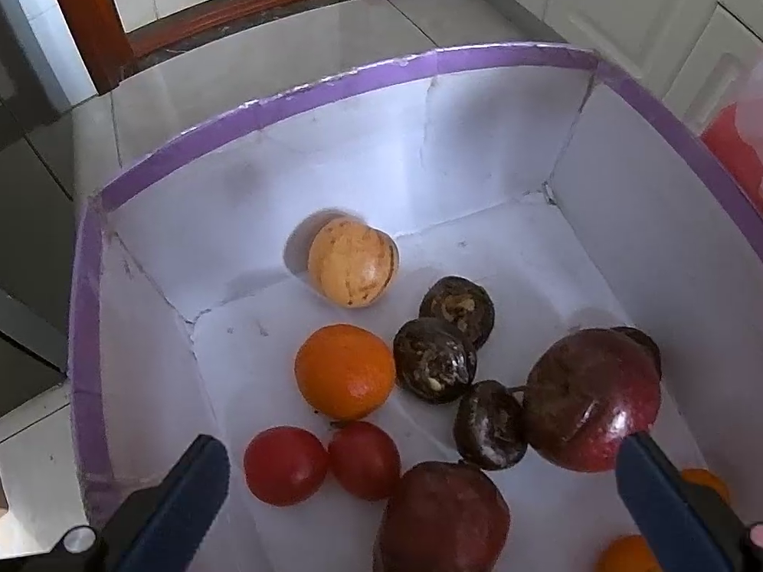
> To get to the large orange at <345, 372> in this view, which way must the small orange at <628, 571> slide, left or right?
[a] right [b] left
b
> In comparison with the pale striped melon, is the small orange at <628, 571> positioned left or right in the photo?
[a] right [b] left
a
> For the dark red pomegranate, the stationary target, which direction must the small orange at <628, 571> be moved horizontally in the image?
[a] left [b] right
a
